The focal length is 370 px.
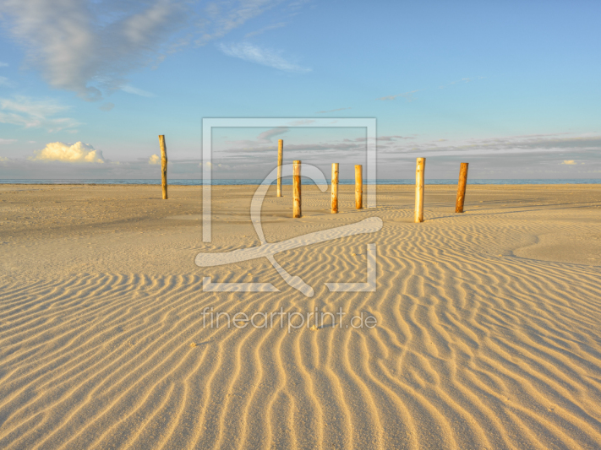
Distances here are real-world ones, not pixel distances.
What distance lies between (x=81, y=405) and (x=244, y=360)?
49.8 inches

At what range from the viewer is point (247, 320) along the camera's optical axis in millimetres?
4201

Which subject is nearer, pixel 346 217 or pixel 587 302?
pixel 587 302

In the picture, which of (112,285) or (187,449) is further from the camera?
(112,285)

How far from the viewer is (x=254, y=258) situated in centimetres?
734

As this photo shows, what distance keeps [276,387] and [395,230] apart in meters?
8.74

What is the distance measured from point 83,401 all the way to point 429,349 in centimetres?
292

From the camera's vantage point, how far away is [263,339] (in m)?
3.68

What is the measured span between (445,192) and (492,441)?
106 feet

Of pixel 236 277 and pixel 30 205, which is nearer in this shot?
pixel 236 277

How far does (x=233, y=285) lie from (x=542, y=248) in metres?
7.03

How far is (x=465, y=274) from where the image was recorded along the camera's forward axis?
6076 mm

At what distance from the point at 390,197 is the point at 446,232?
50.4 feet

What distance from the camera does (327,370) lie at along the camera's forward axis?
10.2 ft

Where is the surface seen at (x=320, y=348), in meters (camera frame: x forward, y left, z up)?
(3.51, -0.19, -1.18)

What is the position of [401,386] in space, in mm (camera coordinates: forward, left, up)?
(2864, -779, -1245)

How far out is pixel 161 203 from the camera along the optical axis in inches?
814

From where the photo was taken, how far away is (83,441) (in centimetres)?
225

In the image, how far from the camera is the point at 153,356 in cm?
330

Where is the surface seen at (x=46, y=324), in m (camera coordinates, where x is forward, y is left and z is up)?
(3.96, 2.79, -1.10)

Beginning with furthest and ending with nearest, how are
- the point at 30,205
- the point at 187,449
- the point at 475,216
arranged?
the point at 30,205, the point at 475,216, the point at 187,449

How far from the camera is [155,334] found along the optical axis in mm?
3755

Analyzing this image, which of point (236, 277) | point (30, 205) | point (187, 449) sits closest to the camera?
point (187, 449)
